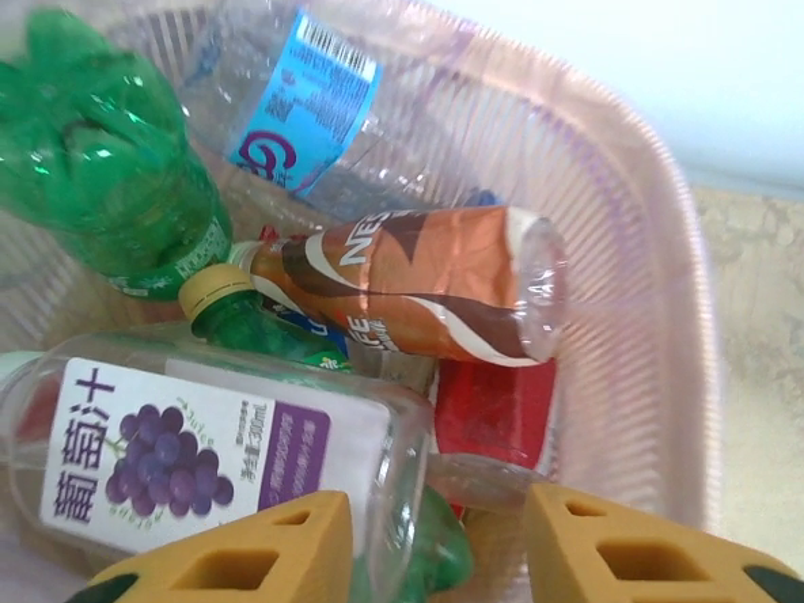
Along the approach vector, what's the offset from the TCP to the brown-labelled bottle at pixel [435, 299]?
10.3 centimeters

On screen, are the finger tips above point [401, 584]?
yep

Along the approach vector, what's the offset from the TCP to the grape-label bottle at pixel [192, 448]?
4.9 centimeters

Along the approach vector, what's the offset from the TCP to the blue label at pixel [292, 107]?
15.0 centimeters

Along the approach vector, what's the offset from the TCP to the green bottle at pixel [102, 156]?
8.4 centimeters

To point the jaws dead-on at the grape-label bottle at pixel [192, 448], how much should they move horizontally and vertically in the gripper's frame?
6.9 centimeters to the left, then 2.9 centimeters down

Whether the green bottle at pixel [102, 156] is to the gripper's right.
nope

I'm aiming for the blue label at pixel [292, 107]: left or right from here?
left

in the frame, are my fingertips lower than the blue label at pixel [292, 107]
yep

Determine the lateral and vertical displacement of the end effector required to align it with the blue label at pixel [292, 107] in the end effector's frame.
5.5 centimeters to the left, then 5.5 centimeters up

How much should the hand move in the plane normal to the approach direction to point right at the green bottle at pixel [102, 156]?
9.4 centimeters to the left, then 4.7 centimeters up

